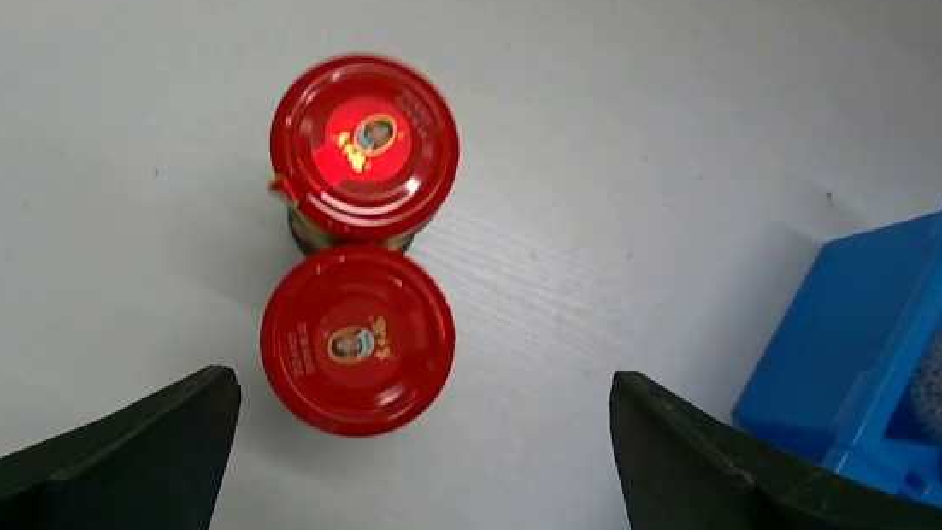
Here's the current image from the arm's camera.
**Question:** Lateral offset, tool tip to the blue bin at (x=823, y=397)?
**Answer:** 0.190 m to the right

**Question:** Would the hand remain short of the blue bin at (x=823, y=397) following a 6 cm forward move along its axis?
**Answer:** Yep

